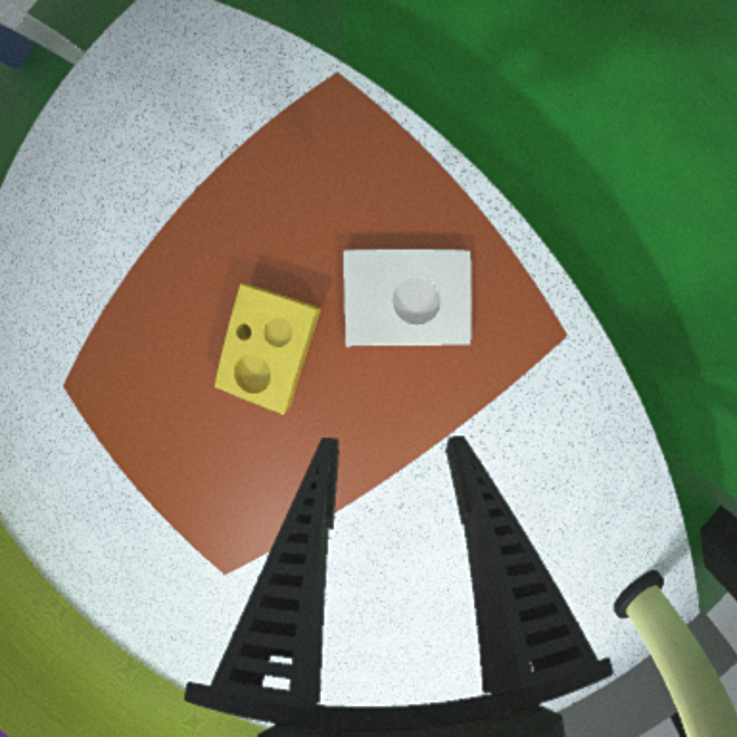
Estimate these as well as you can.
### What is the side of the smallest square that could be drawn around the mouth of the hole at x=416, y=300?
33 millimeters

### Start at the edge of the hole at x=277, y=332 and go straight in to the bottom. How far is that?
4 millimeters

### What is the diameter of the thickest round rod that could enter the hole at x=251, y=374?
29 millimeters

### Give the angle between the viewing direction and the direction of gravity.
12°

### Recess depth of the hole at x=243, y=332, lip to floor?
15 millimeters

